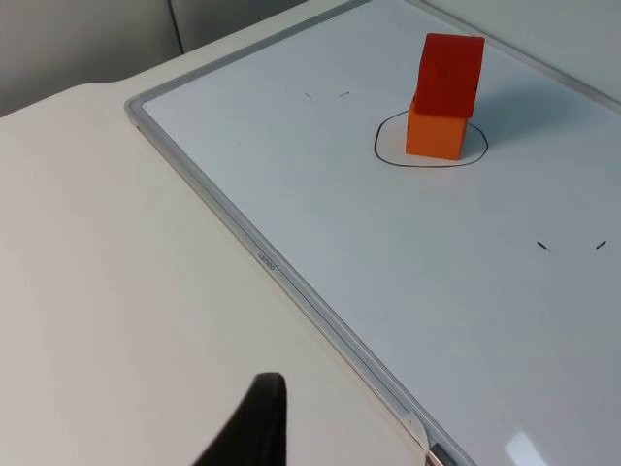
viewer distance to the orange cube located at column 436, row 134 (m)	0.539
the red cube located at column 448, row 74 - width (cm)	4.9
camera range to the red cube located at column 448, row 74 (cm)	49.9
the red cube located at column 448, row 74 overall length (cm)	6.9
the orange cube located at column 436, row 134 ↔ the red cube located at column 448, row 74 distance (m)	0.059
